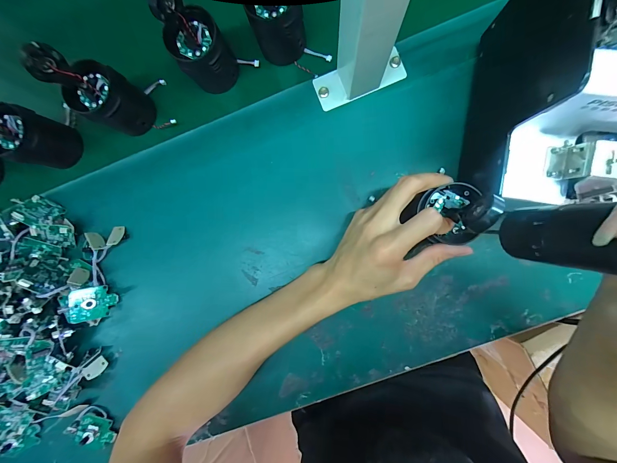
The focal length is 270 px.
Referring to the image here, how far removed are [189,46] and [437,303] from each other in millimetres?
376

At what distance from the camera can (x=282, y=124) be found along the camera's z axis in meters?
0.358

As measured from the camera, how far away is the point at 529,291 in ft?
0.953

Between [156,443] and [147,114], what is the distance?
1.140 feet

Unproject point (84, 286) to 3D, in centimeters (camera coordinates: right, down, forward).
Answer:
(-25.7, 6.3, 31.0)

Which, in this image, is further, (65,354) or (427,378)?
(427,378)

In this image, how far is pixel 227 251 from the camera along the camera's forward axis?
1.346ft

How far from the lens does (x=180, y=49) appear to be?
271 mm

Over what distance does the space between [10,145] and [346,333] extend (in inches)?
16.53

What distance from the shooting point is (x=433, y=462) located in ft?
0.785

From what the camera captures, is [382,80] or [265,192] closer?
[382,80]

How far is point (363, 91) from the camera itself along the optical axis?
0.305m

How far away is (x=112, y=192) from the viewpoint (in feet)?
1.112

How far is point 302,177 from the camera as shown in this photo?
0.390 meters

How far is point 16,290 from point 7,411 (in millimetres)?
145

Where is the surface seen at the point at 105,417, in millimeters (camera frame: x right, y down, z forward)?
(-241, 221, 321)

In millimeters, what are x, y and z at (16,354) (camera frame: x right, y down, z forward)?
(-312, 131, 289)

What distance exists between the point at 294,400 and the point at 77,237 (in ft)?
1.053

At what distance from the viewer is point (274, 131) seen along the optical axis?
0.362 meters

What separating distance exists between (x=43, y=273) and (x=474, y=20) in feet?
1.774
